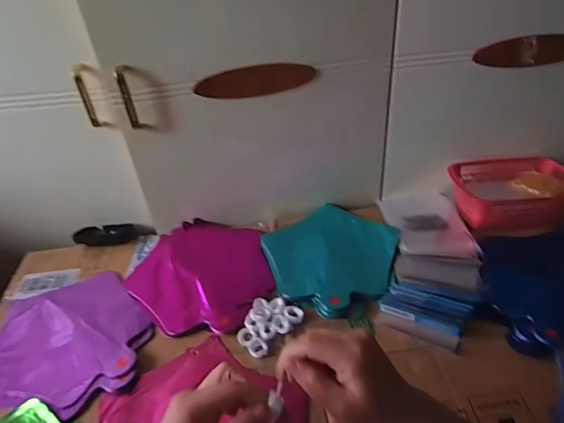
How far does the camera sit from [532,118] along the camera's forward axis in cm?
109.3

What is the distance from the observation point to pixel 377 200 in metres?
0.906

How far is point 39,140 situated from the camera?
0.785 metres

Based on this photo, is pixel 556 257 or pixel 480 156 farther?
pixel 480 156

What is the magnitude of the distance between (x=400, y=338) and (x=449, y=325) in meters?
0.072

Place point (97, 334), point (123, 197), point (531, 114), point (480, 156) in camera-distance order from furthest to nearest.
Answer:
point (480, 156) → point (531, 114) → point (123, 197) → point (97, 334)

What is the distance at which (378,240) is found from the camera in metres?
0.765

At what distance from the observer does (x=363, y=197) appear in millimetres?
906

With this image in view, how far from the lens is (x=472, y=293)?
61.4 centimetres

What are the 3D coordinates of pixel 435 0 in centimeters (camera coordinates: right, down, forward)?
(41.1, -56.5, 112.3)

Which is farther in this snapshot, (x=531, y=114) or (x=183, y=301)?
(x=531, y=114)

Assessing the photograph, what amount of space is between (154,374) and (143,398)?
3.7 cm

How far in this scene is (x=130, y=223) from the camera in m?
0.855

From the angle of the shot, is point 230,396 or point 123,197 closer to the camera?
point 230,396

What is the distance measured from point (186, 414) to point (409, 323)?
1.358 feet

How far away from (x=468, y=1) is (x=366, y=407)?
1.112 m

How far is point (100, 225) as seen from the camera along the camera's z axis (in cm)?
85.9

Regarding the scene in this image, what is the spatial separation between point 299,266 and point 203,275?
6.60 inches

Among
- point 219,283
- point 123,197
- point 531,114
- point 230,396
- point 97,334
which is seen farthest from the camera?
point 531,114

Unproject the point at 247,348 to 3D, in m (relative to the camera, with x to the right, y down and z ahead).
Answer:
(-0.049, 0.197, 0.600)

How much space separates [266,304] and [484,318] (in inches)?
12.89

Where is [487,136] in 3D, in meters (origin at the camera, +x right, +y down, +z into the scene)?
(0.610, -0.224, 1.242)

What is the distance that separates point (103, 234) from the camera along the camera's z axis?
84.4cm
